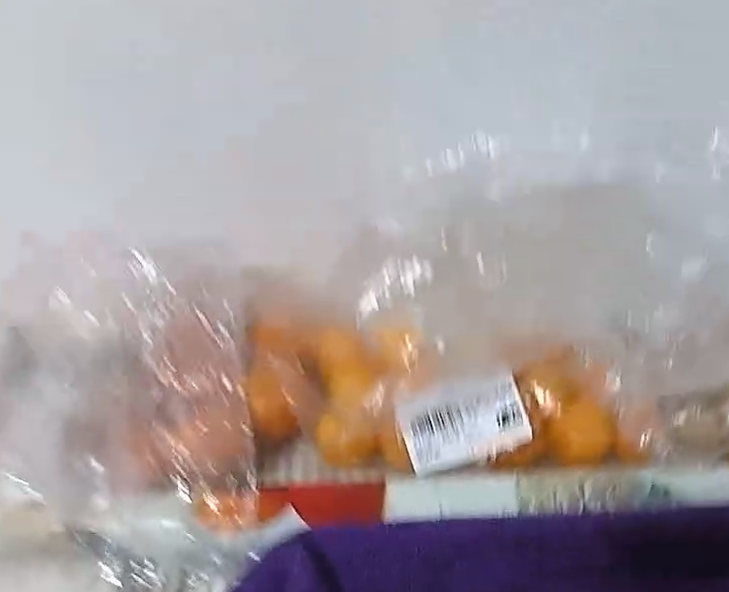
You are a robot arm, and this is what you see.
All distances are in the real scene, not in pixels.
Straight-line distance, the point at (692, 125) to the point at (381, 15): 0.158 m.
In this image, the depth of the point at (623, 292) is roughly 0.283 m.
When the point at (462, 481) and the point at (510, 115) are compared by camera distance, the farther is the point at (510, 115).
